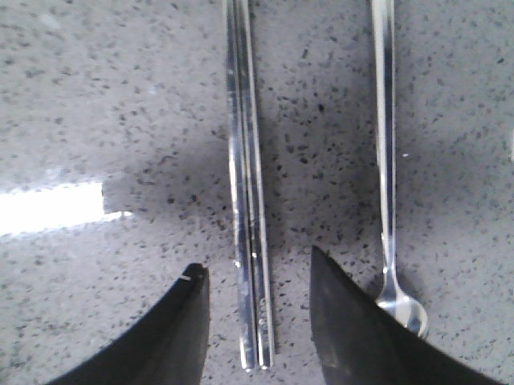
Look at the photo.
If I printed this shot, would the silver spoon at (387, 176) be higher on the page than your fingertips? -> yes
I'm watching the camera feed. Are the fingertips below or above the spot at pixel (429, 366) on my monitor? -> above
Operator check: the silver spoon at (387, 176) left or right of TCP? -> right
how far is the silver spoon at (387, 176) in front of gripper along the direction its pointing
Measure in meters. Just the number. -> 0.050
